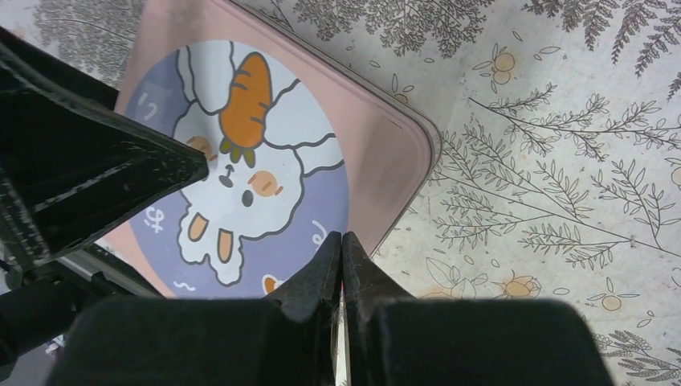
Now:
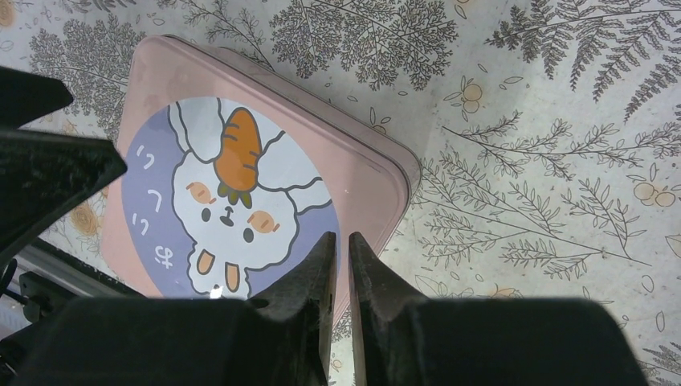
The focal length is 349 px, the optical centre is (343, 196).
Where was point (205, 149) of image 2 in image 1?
[211, 100]
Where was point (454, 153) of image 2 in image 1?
[480, 126]
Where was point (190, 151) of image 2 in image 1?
[195, 101]
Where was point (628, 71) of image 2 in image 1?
[676, 45]
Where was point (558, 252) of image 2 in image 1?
[583, 238]
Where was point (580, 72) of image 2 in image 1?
[623, 44]
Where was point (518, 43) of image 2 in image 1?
[558, 10]
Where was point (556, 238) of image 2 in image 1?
[581, 223]
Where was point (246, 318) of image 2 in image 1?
on the gripper
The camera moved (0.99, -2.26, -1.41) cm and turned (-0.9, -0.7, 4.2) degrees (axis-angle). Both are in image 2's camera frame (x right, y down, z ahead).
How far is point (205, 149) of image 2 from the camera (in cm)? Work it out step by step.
Match in image 1: (211, 100)
Lens distortion: small
Corrected for the turn = (211, 100) rotated by (0.9, 0.7, -4.2) degrees = (208, 104)
Shift in y = 104 - 149 = -45 px
Pixels from centre = 104 - 196 = -92 px
Depth = (focal length · move down - pixels from centre · move ahead) / shift = (349 · (-2.26) - (-92) · (-1.41)) / (-45) = (-788.74 - 129.72) / (-45) = -918.46 / (-45) = 20.4 cm
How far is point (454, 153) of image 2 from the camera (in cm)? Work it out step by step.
Match in image 1: (480, 126)
Lens distortion: small
Corrected for the turn = (480, 126) rotated by (0.9, 0.7, -4.2) degrees = (480, 110)
Shift in y = 110 - 153 = -43 px
Pixels from centre = 110 - 196 = -86 px
Depth = (focal length · move down - pixels from centre · move ahead) / shift = (349 · (-2.26) - (-86) · (-1.41)) / (-43) = (-788.74 - 121.26) / (-43) = -910 / (-43) = 21.2 cm
